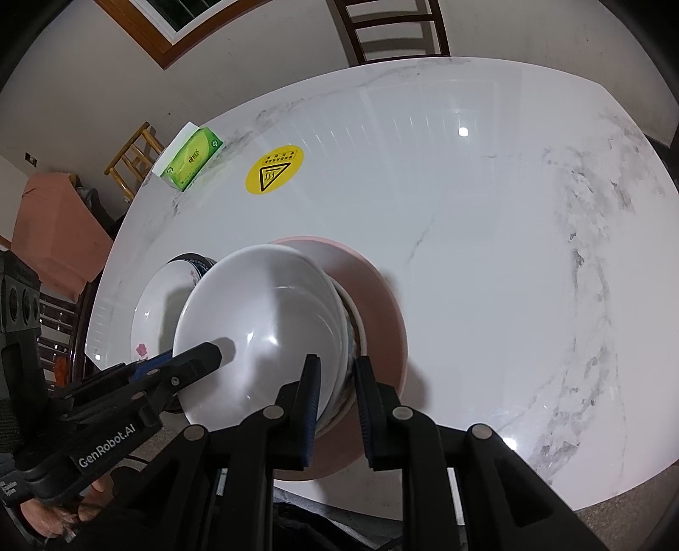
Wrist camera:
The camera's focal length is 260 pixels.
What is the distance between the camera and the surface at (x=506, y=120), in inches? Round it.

9 inches

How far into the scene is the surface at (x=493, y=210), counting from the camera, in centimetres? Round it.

21 centimetres

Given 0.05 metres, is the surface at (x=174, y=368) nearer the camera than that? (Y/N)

N

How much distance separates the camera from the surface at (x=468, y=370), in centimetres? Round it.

17 centimetres

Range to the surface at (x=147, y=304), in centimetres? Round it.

29 centimetres

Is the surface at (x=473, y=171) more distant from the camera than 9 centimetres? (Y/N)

Y

